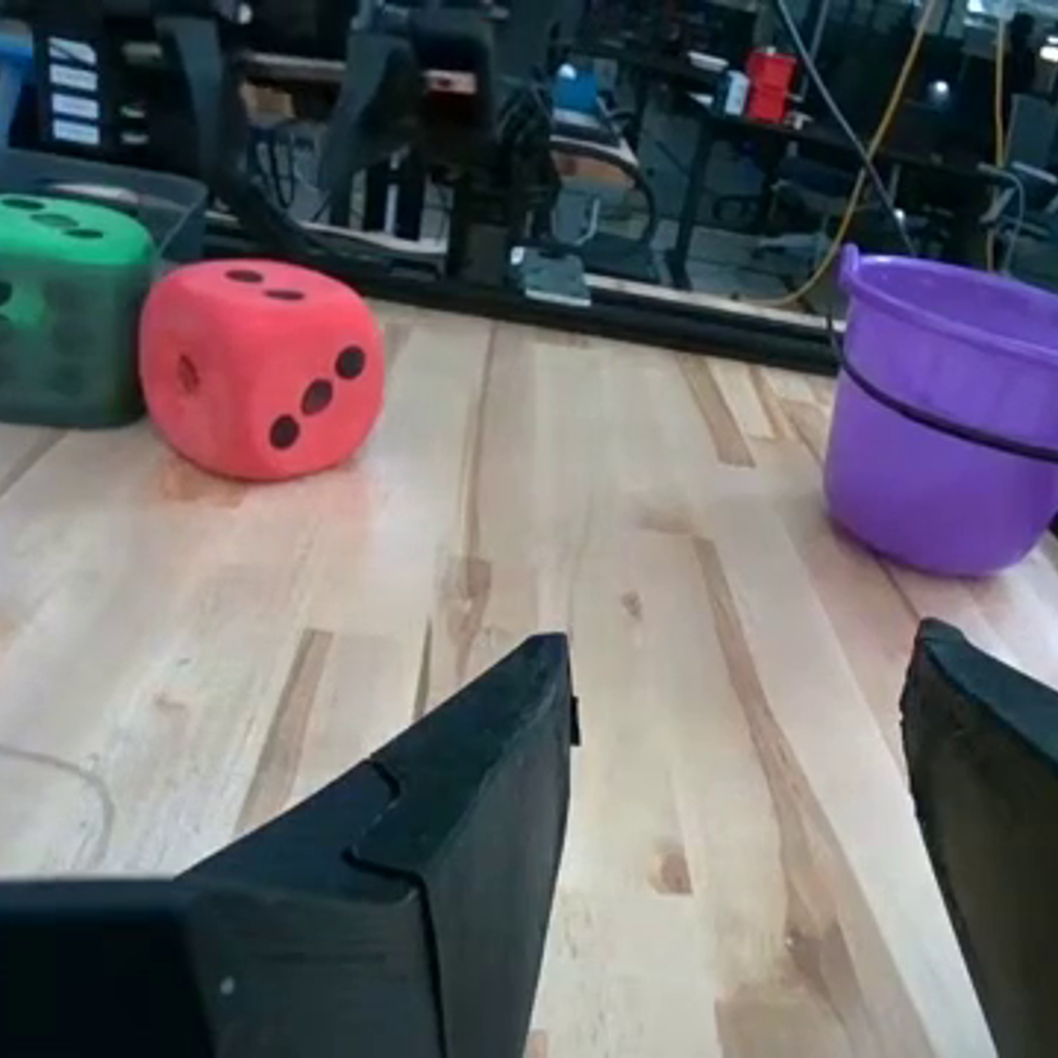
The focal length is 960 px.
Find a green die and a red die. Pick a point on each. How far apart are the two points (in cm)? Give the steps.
Green die: pixel (42, 260), depth ≈ 40.0 cm
Red die: pixel (260, 336), depth ≈ 40.1 cm
Gap across the image ≈ 9.8 cm
Depth gap = 40.1 − 40.0 = 0.1 cm
Total distance = √(gap across the image² + depth gap²) = √(9.8² + 0.1²) = 9.8 cm
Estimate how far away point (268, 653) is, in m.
0.34
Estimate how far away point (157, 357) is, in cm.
41.7
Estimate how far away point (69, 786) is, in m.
0.27
